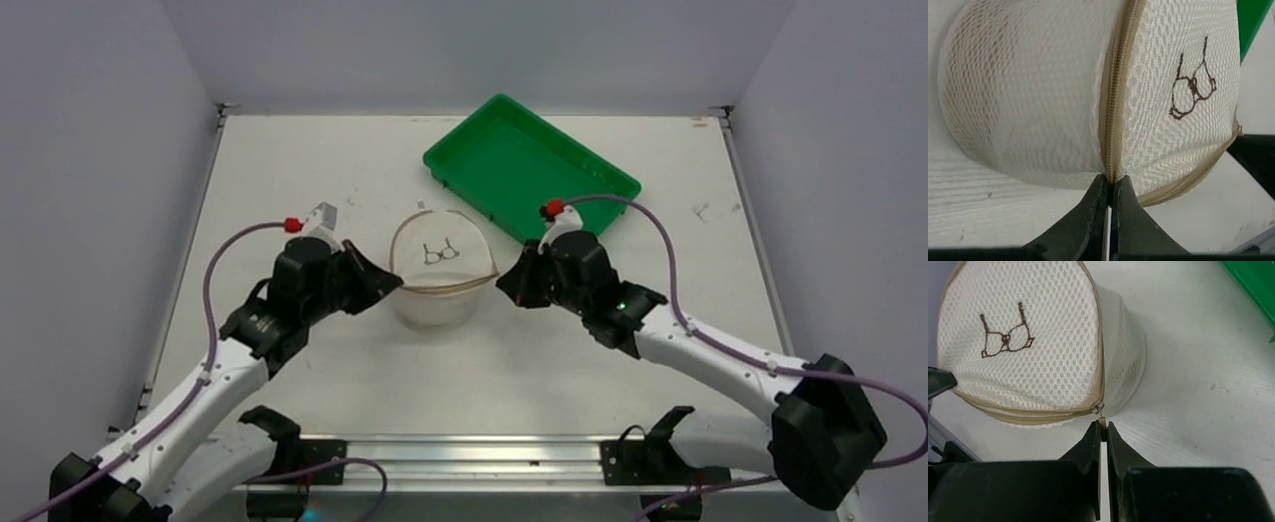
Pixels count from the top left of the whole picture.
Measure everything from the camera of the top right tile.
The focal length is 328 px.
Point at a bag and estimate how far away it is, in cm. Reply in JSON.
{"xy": [1080, 78], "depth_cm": 13.8}
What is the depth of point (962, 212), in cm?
24.6
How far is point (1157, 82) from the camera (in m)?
0.15
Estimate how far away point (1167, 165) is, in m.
0.17
